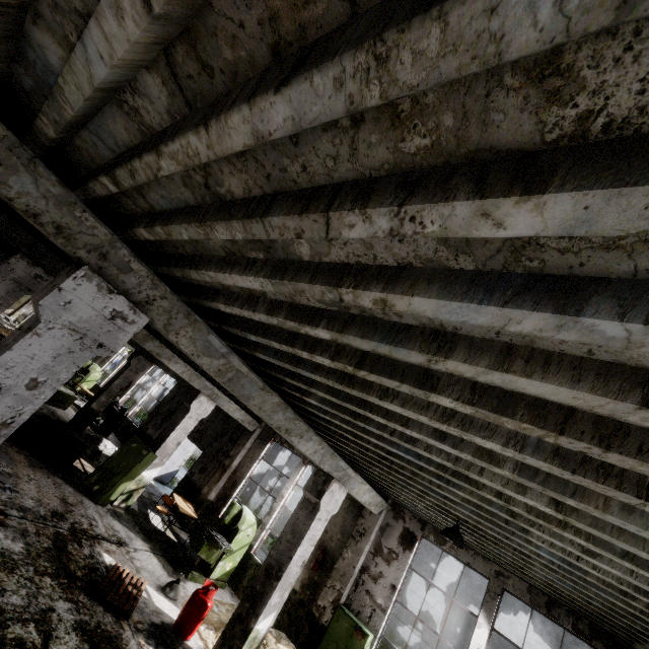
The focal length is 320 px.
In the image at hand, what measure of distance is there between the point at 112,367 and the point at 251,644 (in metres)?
65.2

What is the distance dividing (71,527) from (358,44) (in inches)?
394

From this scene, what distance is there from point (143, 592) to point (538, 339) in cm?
900

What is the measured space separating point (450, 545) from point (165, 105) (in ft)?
33.1

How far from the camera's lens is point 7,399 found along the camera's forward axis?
2.95m

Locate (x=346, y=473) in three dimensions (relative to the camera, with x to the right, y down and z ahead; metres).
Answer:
(0.50, 3.38, 7.38)

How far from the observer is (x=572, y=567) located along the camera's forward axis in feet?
13.3

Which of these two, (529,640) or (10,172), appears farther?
(529,640)

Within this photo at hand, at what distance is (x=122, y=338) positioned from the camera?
355 centimetres

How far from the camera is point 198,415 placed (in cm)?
1104

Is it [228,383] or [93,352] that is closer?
[93,352]

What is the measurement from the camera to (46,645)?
14.4 feet

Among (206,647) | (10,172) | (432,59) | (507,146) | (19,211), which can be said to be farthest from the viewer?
(206,647)

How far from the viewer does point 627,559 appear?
113 inches

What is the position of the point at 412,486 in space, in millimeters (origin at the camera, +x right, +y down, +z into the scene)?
(1613, 2975, 5969)

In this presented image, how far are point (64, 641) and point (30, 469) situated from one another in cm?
546

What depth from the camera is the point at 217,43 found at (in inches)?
53.9

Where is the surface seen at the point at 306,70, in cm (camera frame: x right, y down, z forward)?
(-6, -85, 108)

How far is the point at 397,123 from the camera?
1211mm

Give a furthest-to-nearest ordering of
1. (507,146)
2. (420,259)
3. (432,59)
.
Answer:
(420,259), (507,146), (432,59)

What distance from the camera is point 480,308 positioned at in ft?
4.83

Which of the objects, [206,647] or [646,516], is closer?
[646,516]

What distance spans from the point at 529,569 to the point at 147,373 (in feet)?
68.6
